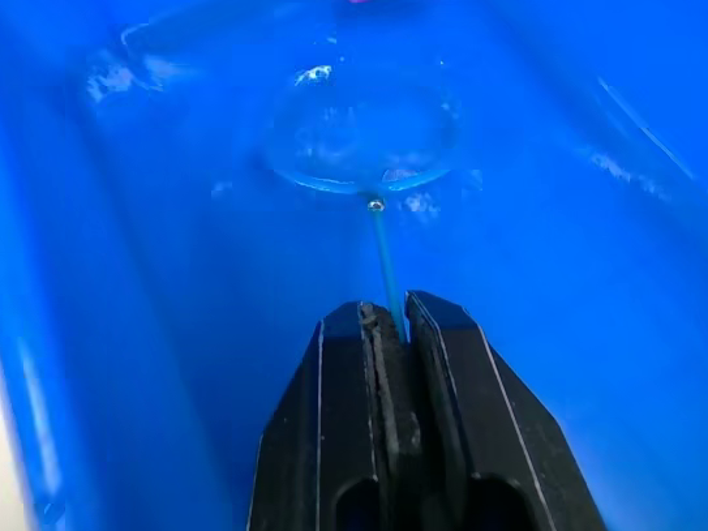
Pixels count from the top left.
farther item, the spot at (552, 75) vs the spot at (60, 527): the spot at (552, 75)
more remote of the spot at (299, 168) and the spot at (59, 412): the spot at (299, 168)
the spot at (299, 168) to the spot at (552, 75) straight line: 9.7 cm
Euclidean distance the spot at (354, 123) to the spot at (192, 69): 6.8 cm
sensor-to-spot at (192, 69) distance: 19.0 cm
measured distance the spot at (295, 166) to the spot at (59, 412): 10.7 cm
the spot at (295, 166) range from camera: 16.5 cm
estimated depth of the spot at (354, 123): 17.0 cm
